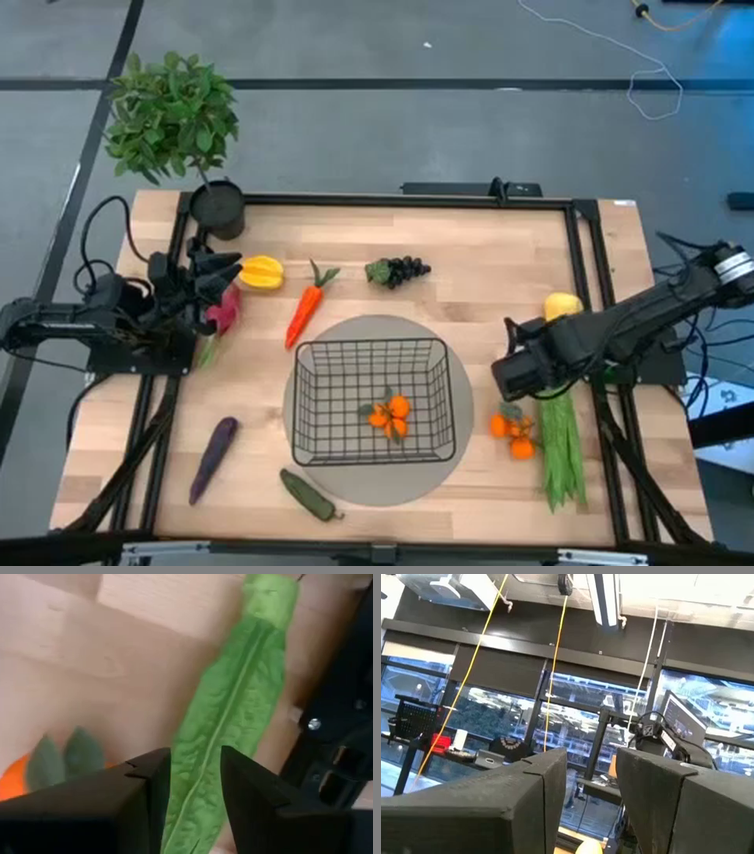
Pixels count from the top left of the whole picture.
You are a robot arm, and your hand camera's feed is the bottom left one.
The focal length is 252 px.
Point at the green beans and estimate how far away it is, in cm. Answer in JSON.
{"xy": [234, 722], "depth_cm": 15.8}
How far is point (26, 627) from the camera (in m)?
0.161
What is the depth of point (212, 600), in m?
0.174
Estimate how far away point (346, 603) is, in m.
0.190
